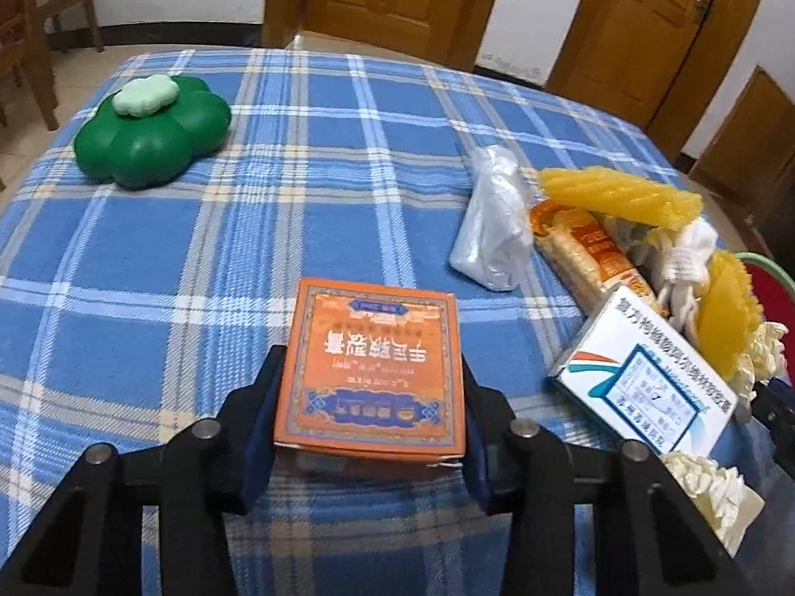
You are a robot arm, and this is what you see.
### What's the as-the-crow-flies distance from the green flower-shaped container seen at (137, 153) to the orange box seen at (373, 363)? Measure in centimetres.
roughly 15.4 centimeters

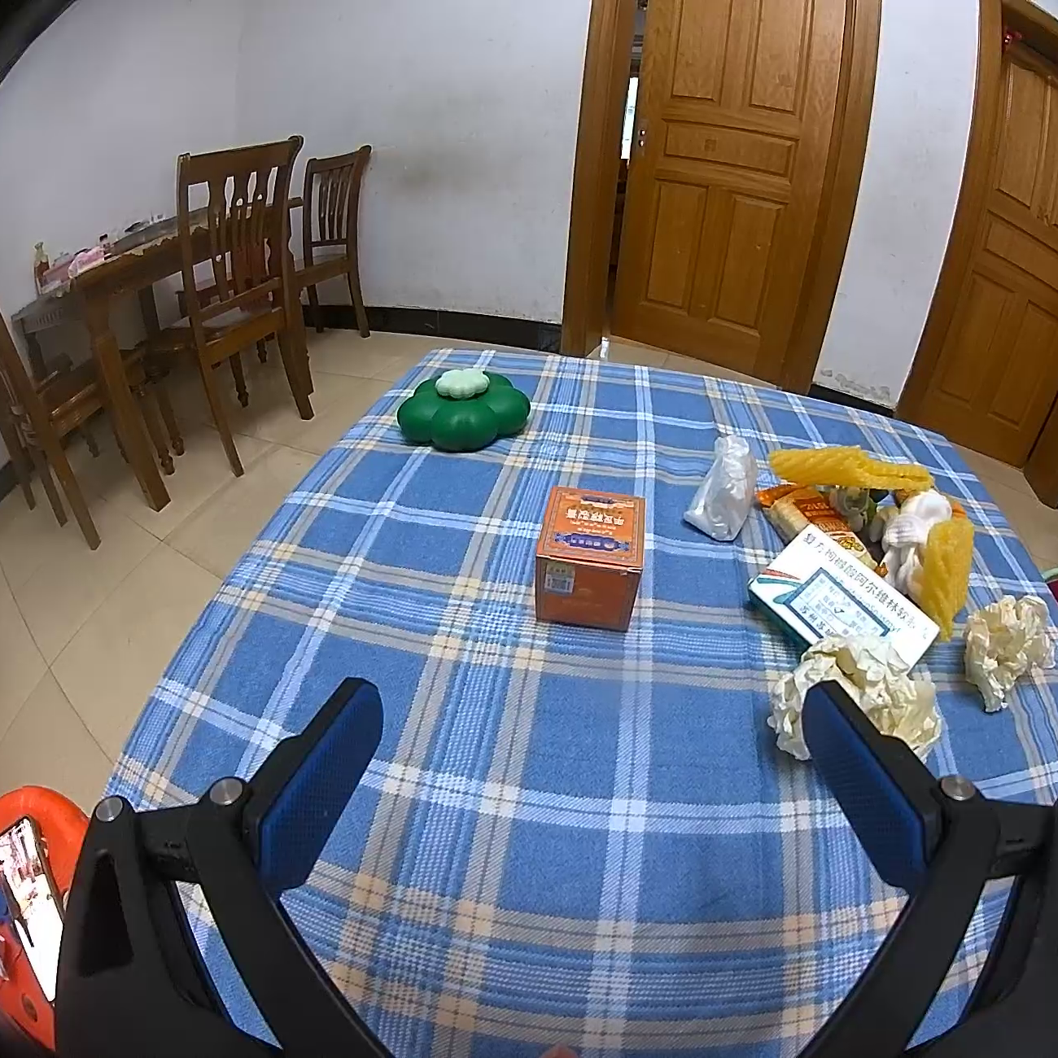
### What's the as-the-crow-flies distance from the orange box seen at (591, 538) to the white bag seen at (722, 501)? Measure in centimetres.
roughly 9.7 centimeters

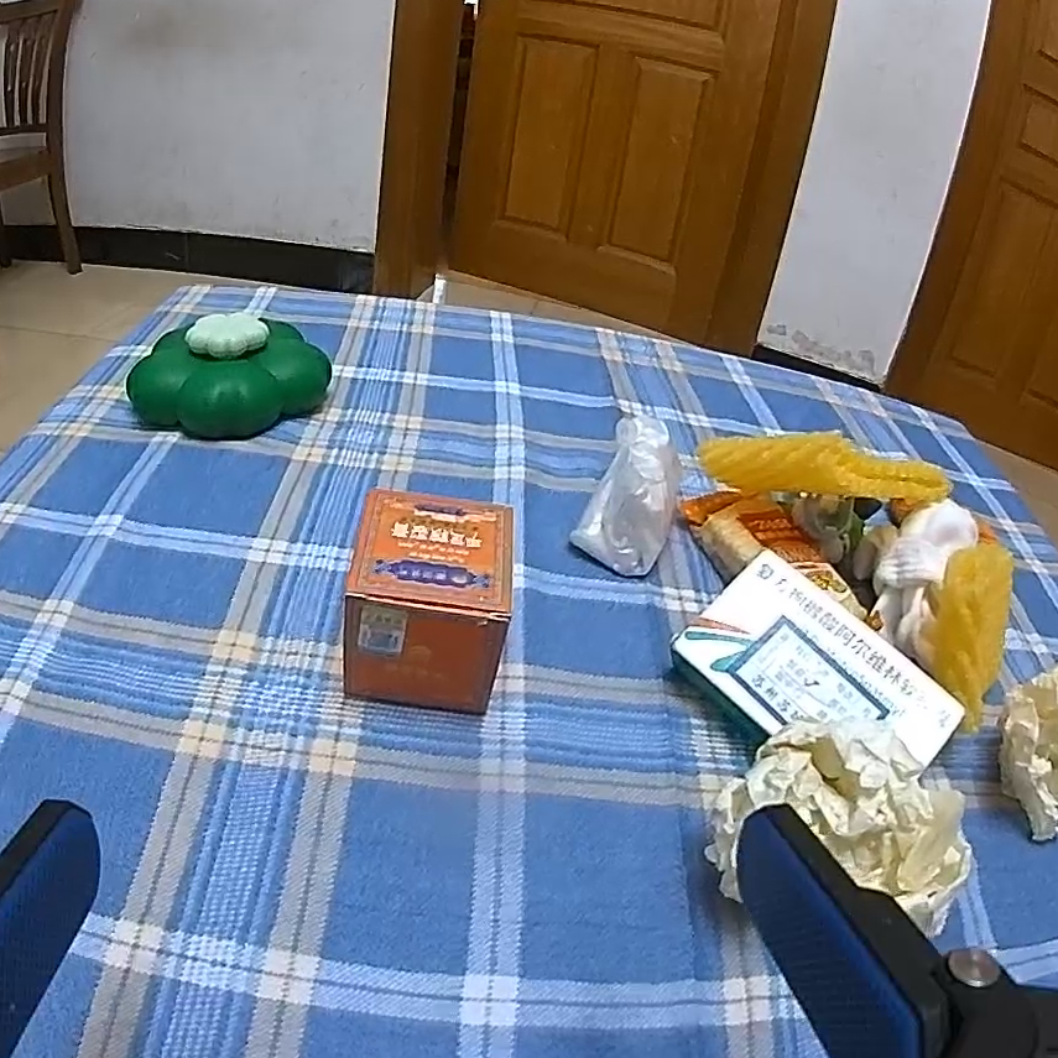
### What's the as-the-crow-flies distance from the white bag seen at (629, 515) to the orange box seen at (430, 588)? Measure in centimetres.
roughly 10.2 centimeters

